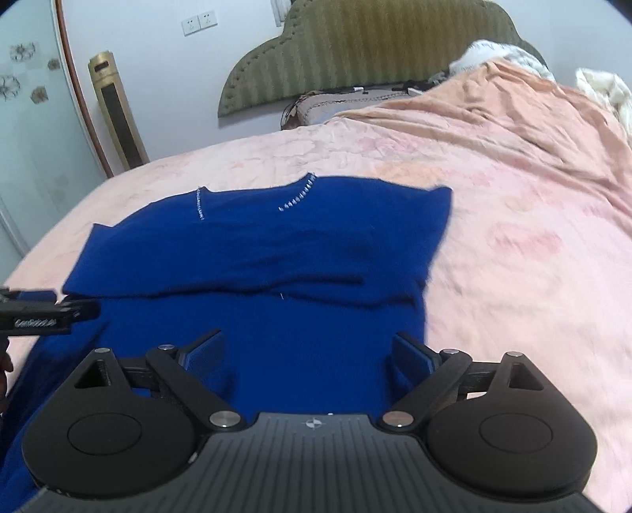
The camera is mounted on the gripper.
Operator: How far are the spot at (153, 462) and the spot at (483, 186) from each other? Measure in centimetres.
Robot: Around 36.9 centimetres.
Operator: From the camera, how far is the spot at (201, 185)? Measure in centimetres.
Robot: The spot at (201, 185) sits about 46.6 centimetres away.
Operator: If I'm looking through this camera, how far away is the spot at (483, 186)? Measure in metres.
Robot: Around 0.298 metres.
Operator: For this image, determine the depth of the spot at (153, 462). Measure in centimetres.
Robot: 3.9 centimetres or so.
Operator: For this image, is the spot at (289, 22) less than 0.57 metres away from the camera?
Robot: no
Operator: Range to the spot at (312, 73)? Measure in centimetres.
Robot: Depth: 117.2 centimetres.
